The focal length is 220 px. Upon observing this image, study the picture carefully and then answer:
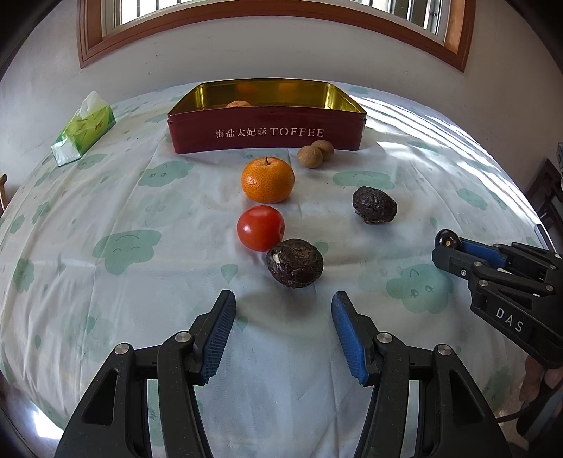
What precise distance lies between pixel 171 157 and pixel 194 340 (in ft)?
0.731

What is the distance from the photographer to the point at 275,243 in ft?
0.450

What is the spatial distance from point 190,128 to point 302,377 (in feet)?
0.819

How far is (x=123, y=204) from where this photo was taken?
172mm

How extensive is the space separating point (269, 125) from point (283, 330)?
20.2 centimetres

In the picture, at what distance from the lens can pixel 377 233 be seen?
0.542 ft

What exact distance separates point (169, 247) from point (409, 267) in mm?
184

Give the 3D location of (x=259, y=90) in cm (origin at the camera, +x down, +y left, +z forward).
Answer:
(-26.3, 4.3, 31.9)

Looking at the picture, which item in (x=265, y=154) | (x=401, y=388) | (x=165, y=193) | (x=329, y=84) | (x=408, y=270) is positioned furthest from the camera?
(x=329, y=84)

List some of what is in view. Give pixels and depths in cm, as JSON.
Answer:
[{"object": "wrinkled dark fruit", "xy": [294, 262], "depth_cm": 11.8}, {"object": "tomato", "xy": [260, 228], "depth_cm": 13.3}]

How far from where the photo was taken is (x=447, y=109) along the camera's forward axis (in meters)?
0.617

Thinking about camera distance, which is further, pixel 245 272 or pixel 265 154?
pixel 265 154

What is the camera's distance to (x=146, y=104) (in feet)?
1.275

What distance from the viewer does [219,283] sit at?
0.434 ft

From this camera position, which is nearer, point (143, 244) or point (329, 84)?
point (143, 244)

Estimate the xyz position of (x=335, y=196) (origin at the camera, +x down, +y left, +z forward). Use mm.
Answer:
(-38, -47, 189)

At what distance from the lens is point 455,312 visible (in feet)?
0.401

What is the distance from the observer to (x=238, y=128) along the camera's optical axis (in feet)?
0.698
